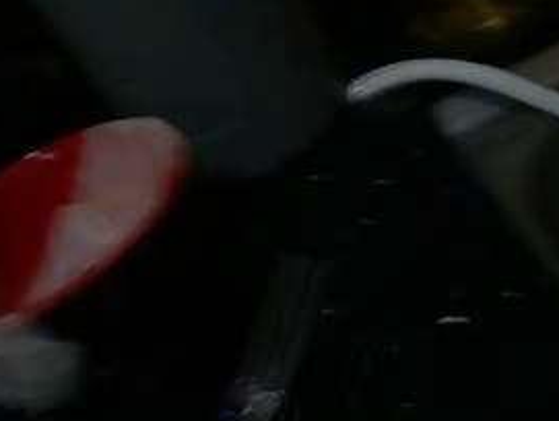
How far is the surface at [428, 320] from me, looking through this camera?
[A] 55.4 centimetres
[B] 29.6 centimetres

[B] 29.6 centimetres

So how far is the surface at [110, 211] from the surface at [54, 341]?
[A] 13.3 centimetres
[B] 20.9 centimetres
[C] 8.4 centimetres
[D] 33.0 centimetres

[C] 8.4 centimetres

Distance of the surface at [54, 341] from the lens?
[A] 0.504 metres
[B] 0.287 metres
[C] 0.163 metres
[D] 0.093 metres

[B] 0.287 metres

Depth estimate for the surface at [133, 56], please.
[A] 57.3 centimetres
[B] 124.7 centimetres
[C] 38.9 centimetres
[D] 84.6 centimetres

[C] 38.9 centimetres

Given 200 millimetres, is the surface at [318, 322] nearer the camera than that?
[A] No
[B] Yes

[A] No

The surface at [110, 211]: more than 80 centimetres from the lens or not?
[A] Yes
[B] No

[B] No

